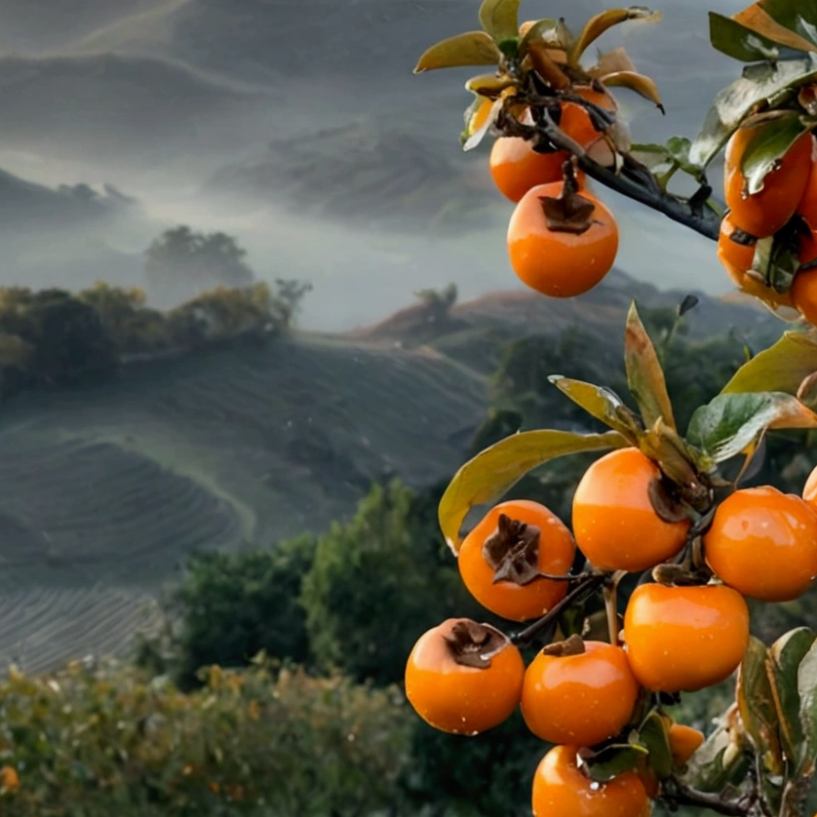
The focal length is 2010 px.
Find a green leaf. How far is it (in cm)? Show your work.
Position in the image: (510, 471)
Opposite edges: (438, 508), (625, 436)
Apparent size = sqrt((625 - 438)**2 + (508 - 436)**2) = 200 px
Actual size ~ 9.4 cm
Depth = focal length * actual size / apparent size = 2010 * 9.4 / 200 = 94.5 cm
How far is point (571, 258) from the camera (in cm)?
106.9
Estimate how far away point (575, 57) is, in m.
1.106
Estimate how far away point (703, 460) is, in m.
0.896
